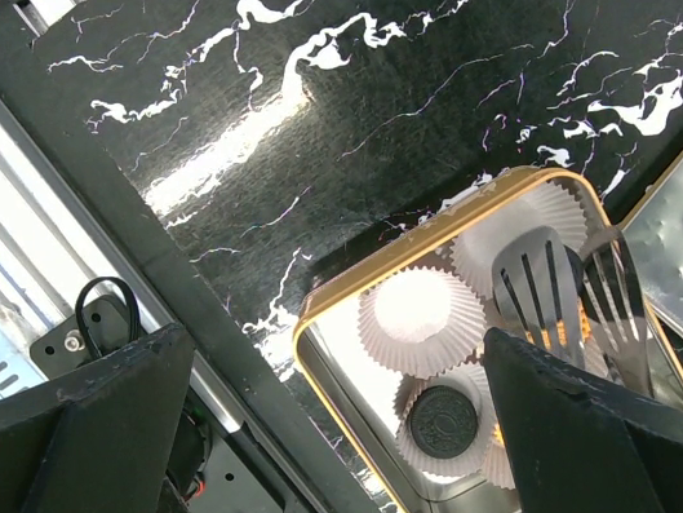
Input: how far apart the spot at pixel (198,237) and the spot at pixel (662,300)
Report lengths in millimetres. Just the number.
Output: 304
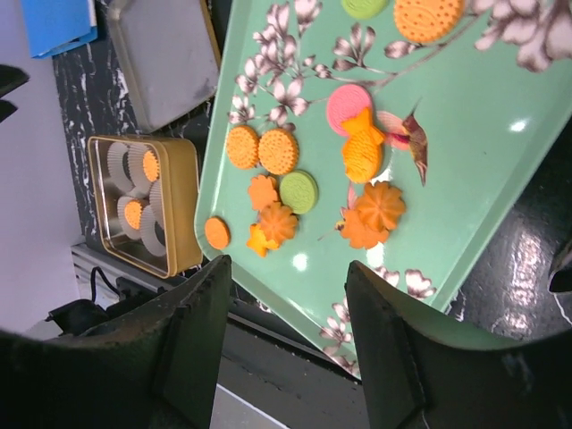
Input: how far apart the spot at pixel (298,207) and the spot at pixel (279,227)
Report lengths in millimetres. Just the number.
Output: 28
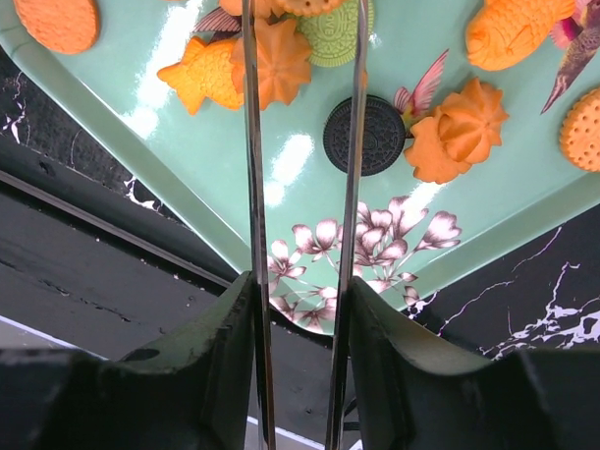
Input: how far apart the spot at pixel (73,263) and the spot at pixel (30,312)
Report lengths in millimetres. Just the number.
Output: 72
